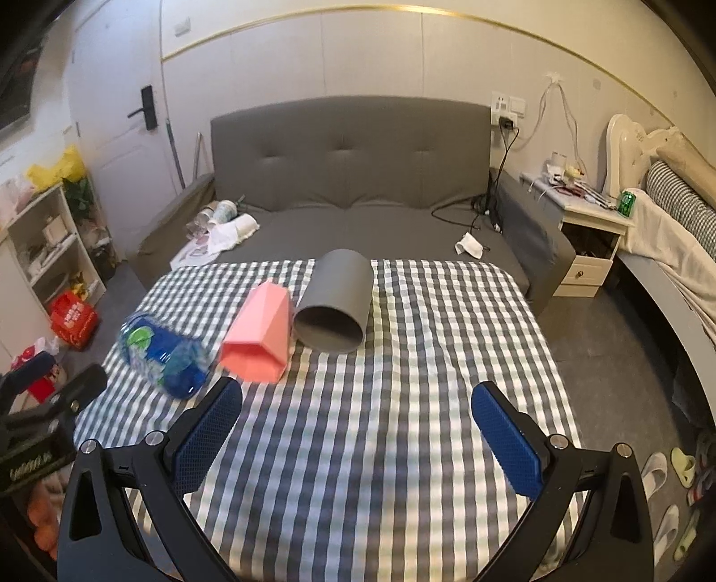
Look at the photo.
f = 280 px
(1) distance from camera to point (450,144)? Give it in inches. Tell me briefly.
Solution: Around 35.1 inches.
(2) Of the pink cup located at (262,334) and point (339,364), which lies nearer to the camera? Tell me briefly.
Solution: It's the pink cup located at (262,334).
(3) Figure out whether the grey cup located at (338,302) or point (313,91) is nearer the camera. Tell me briefly.
Solution: The grey cup located at (338,302) is nearer the lens.
(4) Which is further off, point (480,121) or point (393,441)? Tell me briefly.
Solution: My answer is point (480,121).
(5) Is point (542,376) located more distant from the camera compared to the blue cup located at (164,358)?
Solution: Yes
